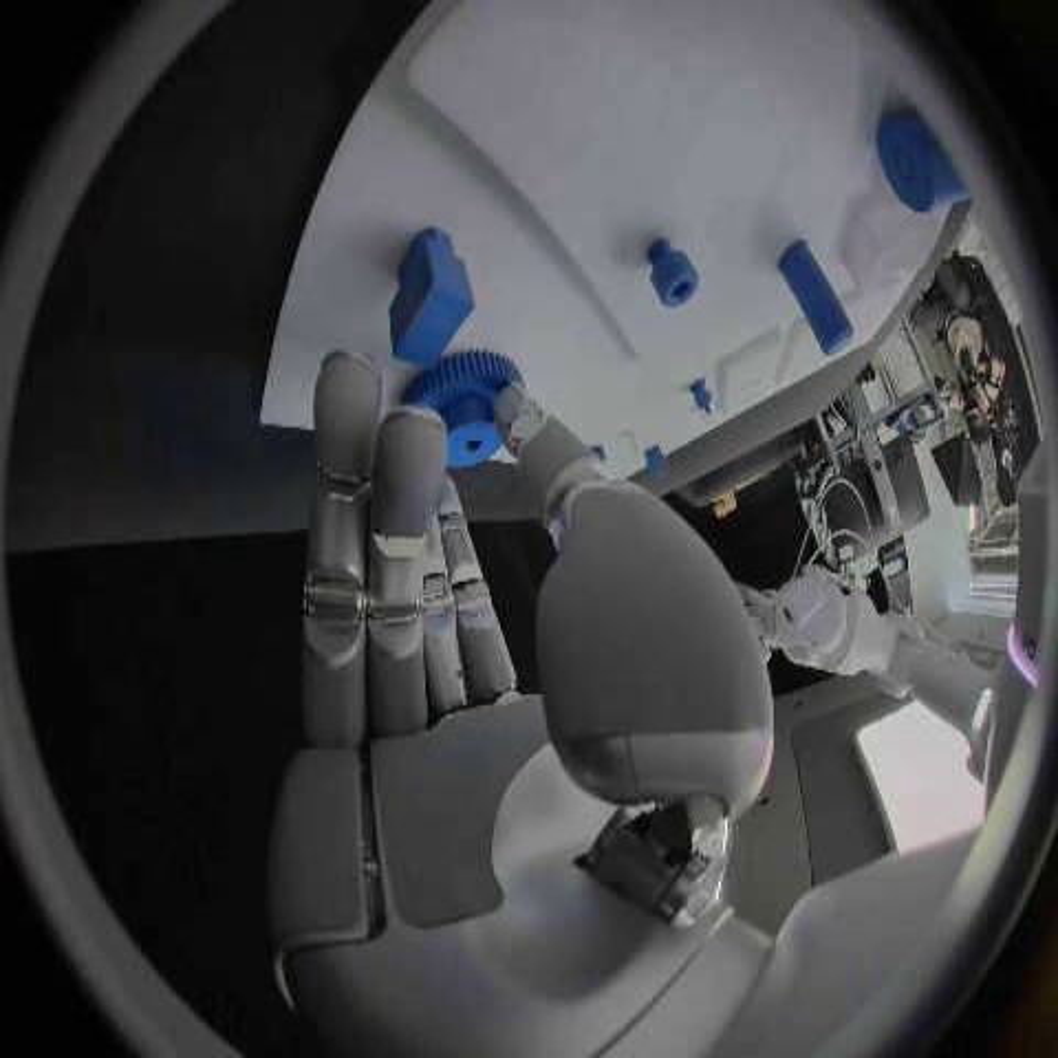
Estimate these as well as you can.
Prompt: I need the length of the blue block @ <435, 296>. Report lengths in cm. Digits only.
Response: 3.1

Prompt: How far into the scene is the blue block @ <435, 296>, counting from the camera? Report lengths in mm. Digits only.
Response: 57

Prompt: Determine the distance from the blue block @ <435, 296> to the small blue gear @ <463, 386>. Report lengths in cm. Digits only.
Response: 6.3

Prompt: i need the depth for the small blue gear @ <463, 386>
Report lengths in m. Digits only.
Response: 0.119

